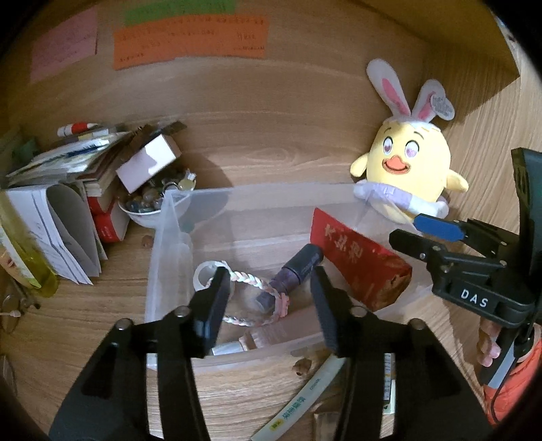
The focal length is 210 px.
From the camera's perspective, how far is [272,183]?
35.2cm

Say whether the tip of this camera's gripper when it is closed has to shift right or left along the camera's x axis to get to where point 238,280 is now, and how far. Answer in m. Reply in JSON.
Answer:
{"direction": "left", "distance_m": 0.028}

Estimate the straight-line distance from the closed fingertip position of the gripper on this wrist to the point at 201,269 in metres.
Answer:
0.085

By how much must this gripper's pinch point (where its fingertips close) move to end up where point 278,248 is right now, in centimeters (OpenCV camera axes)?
(0.9, 0.1, 12.3)

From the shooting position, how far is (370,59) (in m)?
0.239

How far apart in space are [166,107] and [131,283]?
0.742ft

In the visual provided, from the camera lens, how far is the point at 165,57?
0.179 m

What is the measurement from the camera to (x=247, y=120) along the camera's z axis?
0.899 ft

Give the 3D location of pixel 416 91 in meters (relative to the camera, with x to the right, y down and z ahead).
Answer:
(0.297, -0.259, 0.284)

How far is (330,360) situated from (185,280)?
0.154m

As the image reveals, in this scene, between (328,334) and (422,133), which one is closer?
(328,334)

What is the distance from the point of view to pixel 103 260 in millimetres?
200

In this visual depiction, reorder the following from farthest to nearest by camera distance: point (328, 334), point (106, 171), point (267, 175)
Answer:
1. point (267, 175)
2. point (106, 171)
3. point (328, 334)

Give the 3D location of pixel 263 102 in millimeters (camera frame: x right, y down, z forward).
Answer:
(-11, -165, 262)

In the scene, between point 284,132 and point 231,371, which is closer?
point 231,371

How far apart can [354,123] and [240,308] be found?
0.336m

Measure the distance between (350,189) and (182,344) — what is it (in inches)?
9.72

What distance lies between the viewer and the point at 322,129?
31.3cm

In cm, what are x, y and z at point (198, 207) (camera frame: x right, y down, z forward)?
(-7.5, -1.3, 20.8)

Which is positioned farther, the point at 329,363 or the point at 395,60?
the point at 395,60

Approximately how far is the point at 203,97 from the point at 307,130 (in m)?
0.167

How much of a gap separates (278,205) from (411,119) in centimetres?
25.7

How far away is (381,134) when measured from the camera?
0.962 ft

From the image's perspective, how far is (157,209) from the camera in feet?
0.675

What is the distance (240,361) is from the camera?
0.090 metres

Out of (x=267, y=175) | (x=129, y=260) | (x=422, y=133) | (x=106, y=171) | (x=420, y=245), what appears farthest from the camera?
(x=267, y=175)

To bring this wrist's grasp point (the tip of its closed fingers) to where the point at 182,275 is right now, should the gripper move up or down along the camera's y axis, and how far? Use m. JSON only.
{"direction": "down", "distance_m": 0.020}
